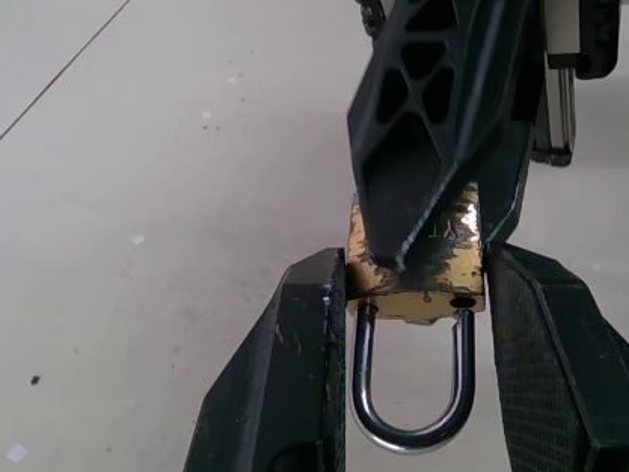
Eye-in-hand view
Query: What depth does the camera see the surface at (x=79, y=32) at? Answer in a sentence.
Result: The camera depth at the surface at (x=79, y=32) is 15.3 in.
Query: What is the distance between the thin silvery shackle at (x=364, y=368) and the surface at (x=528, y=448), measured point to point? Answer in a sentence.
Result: The 3D distance between the thin silvery shackle at (x=364, y=368) and the surface at (x=528, y=448) comes to 1.0 in.
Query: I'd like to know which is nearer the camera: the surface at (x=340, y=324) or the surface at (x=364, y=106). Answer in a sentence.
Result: The surface at (x=340, y=324) and the surface at (x=364, y=106) differ in depth, and the closer of them is the surface at (x=340, y=324).
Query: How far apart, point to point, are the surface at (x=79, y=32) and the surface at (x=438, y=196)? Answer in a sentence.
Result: The surface at (x=79, y=32) and the surface at (x=438, y=196) are 14.3 in apart.
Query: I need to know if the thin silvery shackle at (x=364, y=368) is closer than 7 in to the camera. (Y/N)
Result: Y.
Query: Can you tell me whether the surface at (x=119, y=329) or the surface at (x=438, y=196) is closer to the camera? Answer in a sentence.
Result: For the surface at (x=119, y=329) versus the surface at (x=438, y=196), closer to the camera is the surface at (x=438, y=196).
